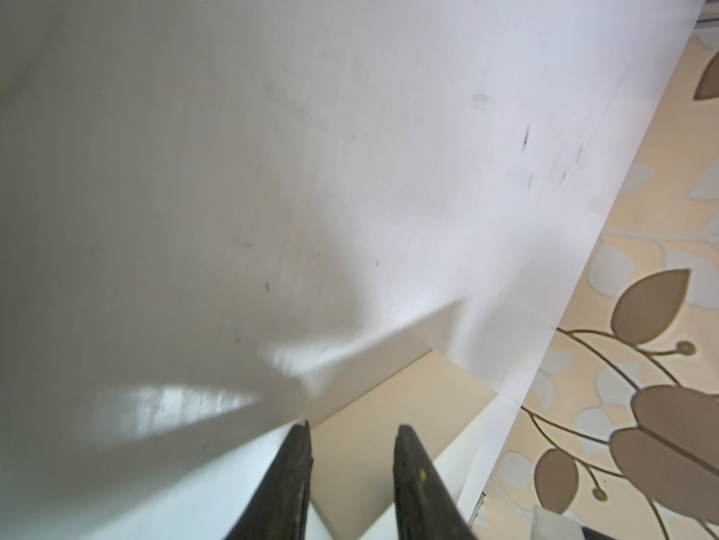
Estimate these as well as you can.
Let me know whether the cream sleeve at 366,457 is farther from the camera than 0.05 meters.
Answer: yes
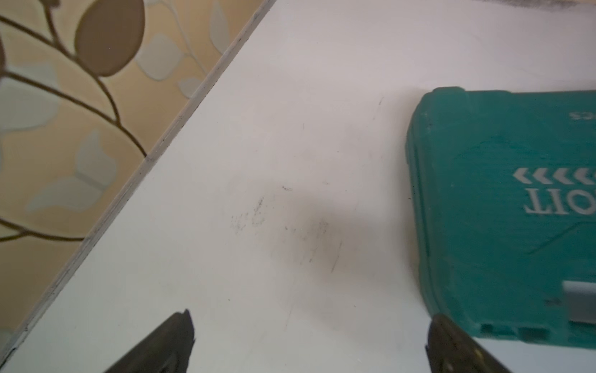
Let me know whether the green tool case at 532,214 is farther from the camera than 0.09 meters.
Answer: yes
